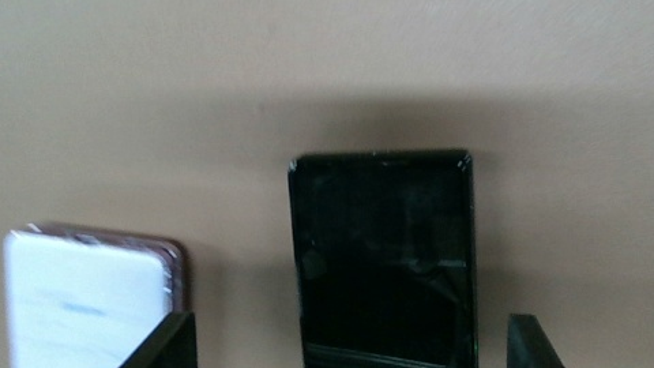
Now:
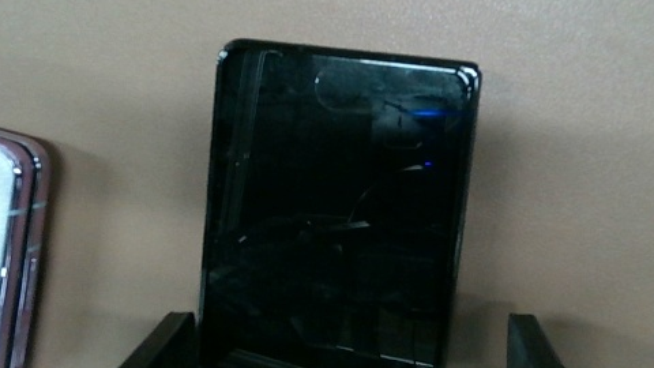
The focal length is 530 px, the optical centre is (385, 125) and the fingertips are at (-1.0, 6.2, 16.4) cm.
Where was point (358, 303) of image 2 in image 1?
[410, 313]
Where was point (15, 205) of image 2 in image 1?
[165, 289]
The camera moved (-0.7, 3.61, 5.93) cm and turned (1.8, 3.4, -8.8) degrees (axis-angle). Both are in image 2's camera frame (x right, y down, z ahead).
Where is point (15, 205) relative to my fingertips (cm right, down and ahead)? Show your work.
In image 1: (165, 289)
Lens distortion: small
Corrected for the turn = (165, 289) rotated by (-1.8, -3.4, 8.8) degrees = (100, 273)
Disparity in x = 100 - 15 = 85 px
Pixels from centre = 100 - 385 = -285 px
Depth = (focal length * move right - pixels from centre * move ahead) / disparity = (530 * (-0.7) - (-285) * 5.93) / 85 = (-371 - (-1690.05)) / 85 = 1319.05 / 85 = 15.5 cm
Right of the camera ≈ -11.0 cm
Down from the camera ≈ 2.3 cm
Offset = (right, down, depth) - fingertips = (-11.0, 2.3, 15.5) - (-1.0, 6.2, 16.4) = (-10.0, -3.9, -0.9) cm
Between the fingers? no
